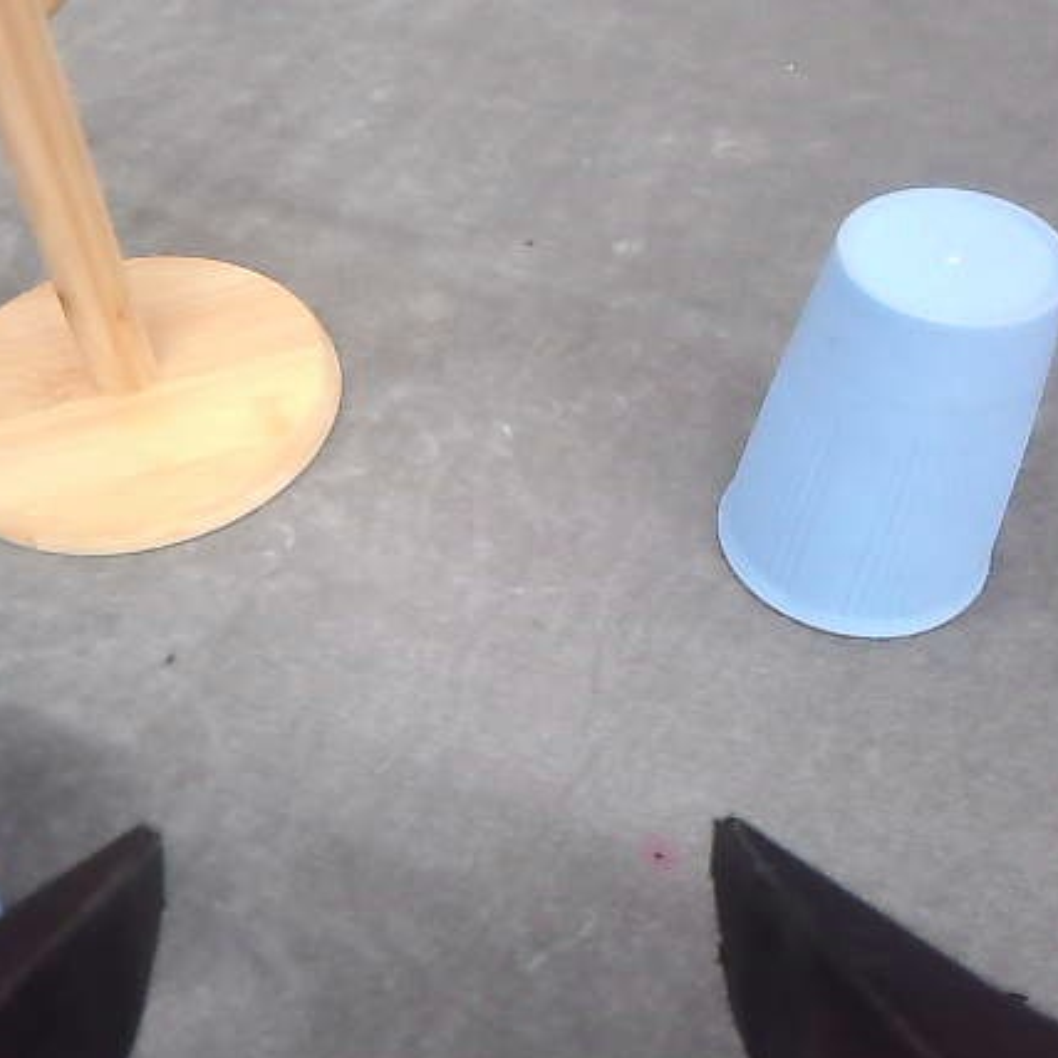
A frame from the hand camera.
> In this image, is the blue cup seen at <863, 509> narrower than 10 centimetres? (Y/N)
Y
> The blue cup seen at <863, 509>, length end to end (centimeters)? Tell me briefly.
Looks like 12.6 centimetres.
> If I'm looking through this camera, how far away is the blue cup seen at <863, 509> (centimeters)? Answer in a sentence.
I'd estimate 31.1 centimetres.
